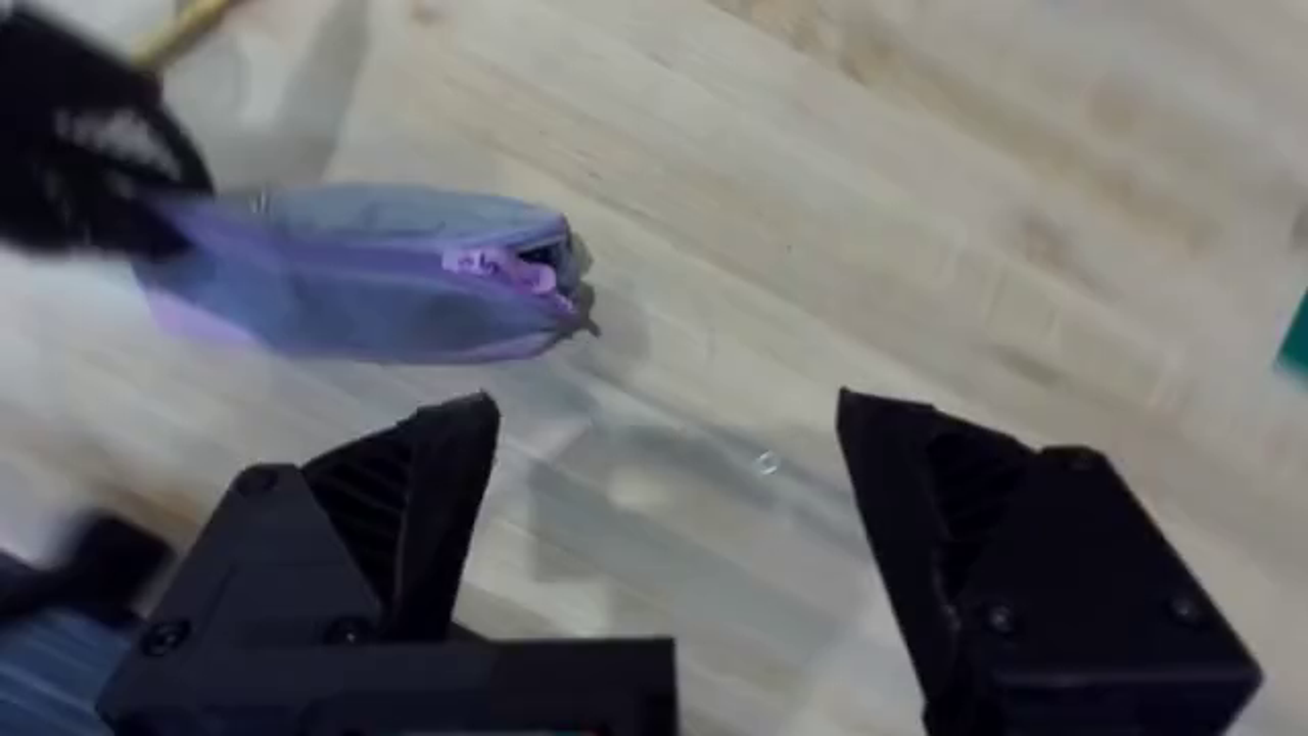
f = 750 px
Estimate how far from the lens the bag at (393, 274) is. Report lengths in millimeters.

323

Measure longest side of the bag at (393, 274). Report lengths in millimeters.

204

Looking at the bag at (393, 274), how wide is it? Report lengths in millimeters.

84

